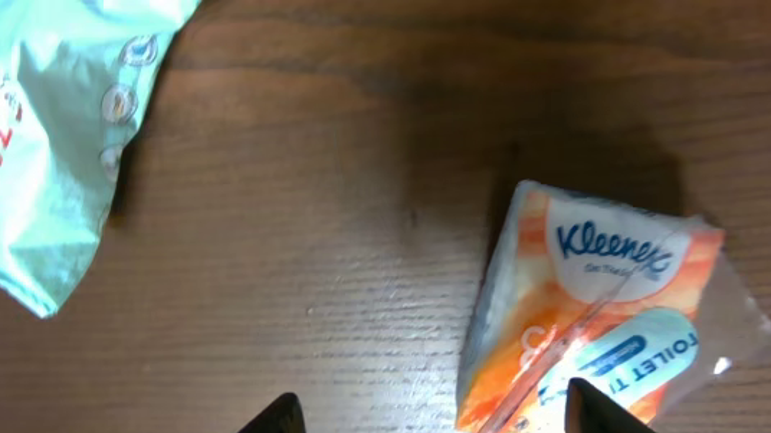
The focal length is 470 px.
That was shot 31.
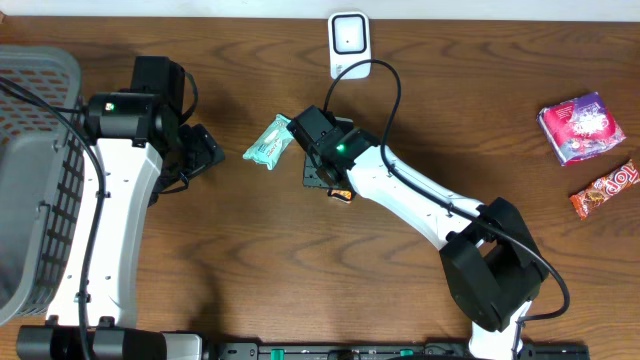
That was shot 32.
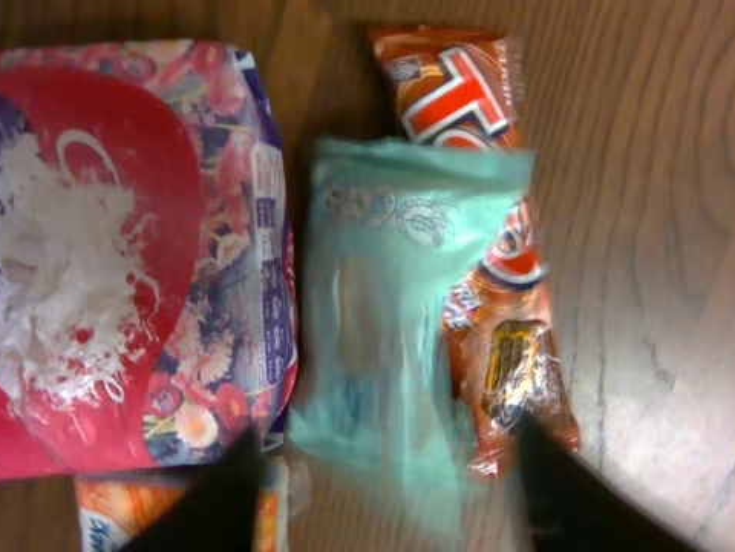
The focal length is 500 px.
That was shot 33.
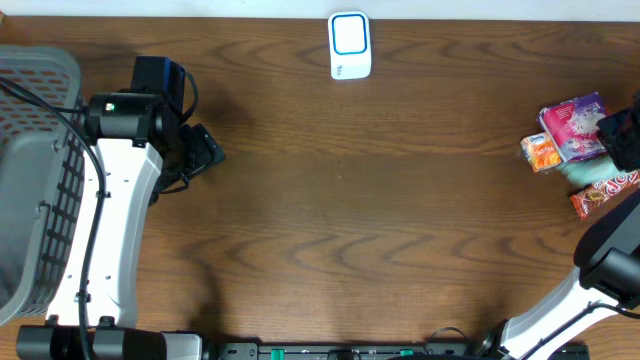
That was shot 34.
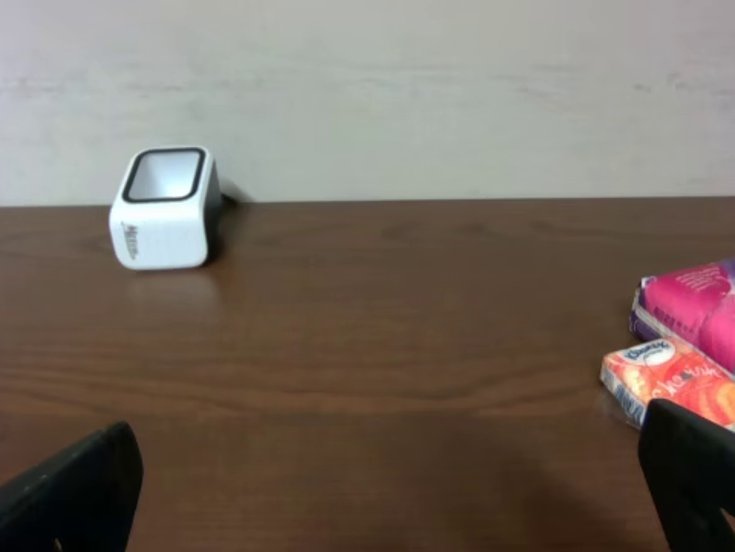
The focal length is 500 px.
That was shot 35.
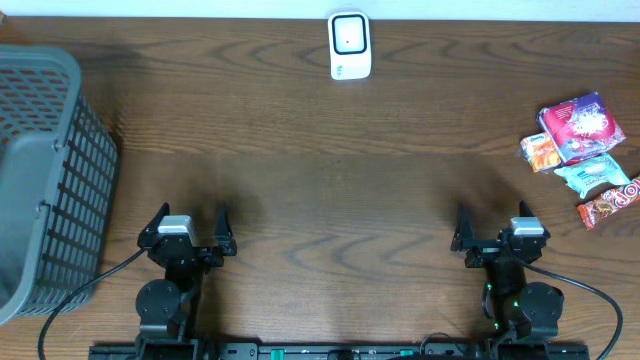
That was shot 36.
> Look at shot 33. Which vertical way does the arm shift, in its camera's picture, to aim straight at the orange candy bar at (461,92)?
Looks like up.
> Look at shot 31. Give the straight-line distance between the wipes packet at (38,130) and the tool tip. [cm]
12 cm.
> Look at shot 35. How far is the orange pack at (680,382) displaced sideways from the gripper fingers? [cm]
My estimate is 18 cm to the right.
